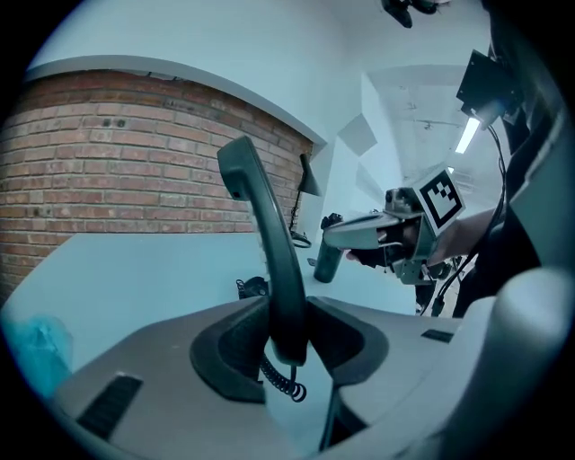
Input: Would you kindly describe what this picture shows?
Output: A gripper holds a dark telephone handset with a coiled cord above a pale table, with a second gripper device bearing a square black-and-white marker to the right and a brick wall behind.
Input: Is it the case that point (331, 249) lies farther from the camera than point (226, 139)? (Y/N)
Output: N
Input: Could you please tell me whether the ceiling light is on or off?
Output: It is on.
Input: depth of the telephone handset at (265, 225)
Round it. Answer in a sentence.
Output: I'd estimate 9 cm.
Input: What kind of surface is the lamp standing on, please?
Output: A pale, smooth tabletop.
Input: Distance between point (204, 163) and the telephone handset at (265, 225) please
Round it. Tell me briefly.
Output: Straight line: 63 cm.
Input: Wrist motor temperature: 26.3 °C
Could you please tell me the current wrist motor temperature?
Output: The wrist motor temperature is 26.3 °C.
Input: How much is the distance from point (331, 249) to point (348, 204)? Round it. Answer in a sentence.
Output: The distance is about 84 cm.
